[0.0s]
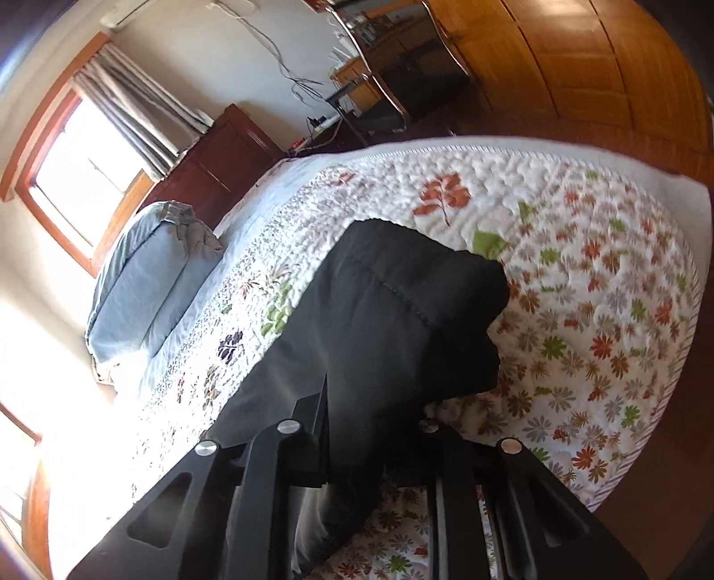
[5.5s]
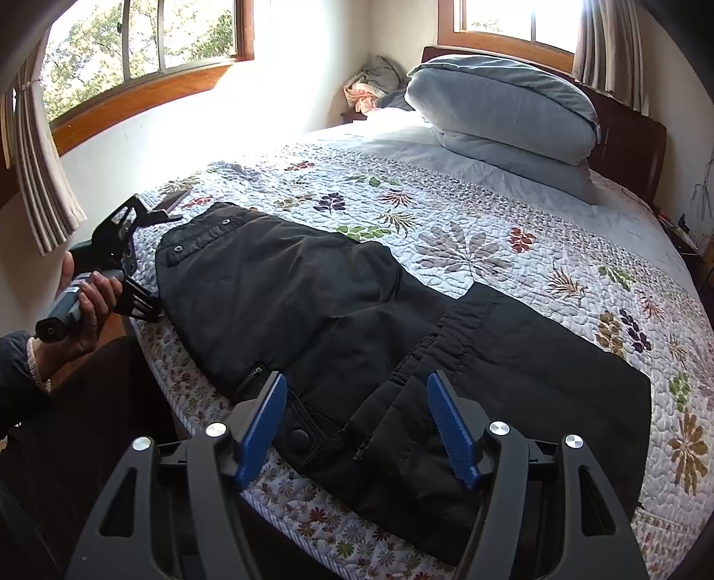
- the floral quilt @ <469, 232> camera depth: 462 millimetres
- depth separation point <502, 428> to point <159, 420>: 173 millimetres
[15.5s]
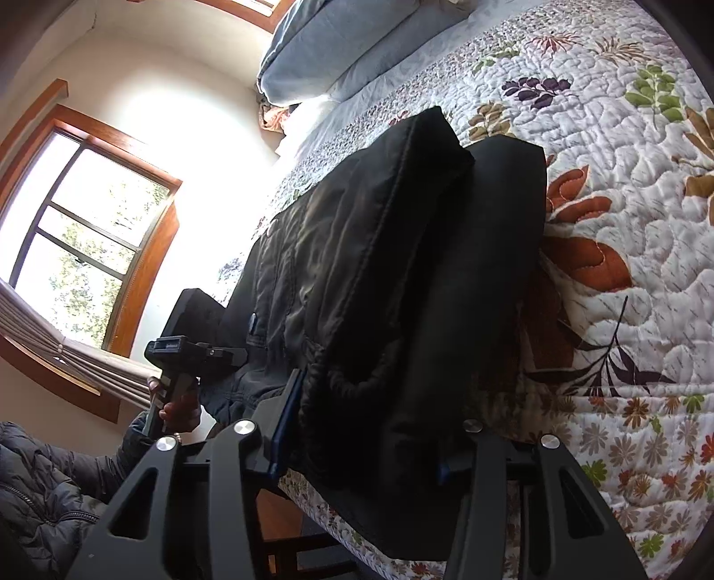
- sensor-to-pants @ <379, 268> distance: 88 millimetres
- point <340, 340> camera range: 85 millimetres
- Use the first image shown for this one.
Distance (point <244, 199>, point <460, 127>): 1344 millimetres
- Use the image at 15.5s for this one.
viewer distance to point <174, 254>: 1371 millimetres
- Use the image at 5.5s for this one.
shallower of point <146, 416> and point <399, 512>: Point <399, 512>
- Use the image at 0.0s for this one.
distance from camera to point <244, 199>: 1495 millimetres
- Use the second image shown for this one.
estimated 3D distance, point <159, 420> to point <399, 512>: 286 millimetres
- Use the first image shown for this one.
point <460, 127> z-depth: 1223 millimetres
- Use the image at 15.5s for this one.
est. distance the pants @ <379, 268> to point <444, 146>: 64 millimetres
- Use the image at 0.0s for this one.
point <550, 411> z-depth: 128 millimetres
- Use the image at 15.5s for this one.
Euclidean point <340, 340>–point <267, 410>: 38 millimetres
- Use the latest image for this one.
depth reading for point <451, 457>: 68 millimetres
